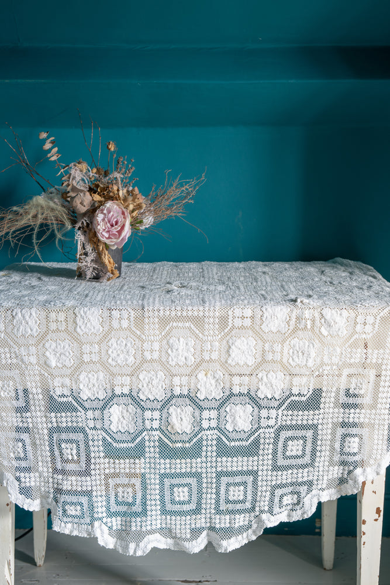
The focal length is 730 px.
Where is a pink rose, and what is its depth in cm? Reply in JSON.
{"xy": [112, 224], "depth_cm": 174.2}
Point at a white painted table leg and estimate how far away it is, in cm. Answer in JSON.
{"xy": [328, 532], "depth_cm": 205.1}
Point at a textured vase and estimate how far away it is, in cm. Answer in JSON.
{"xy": [95, 261], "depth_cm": 183.0}
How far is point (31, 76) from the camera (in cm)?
194.8
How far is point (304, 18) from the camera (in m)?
1.955
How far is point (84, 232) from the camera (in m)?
1.813
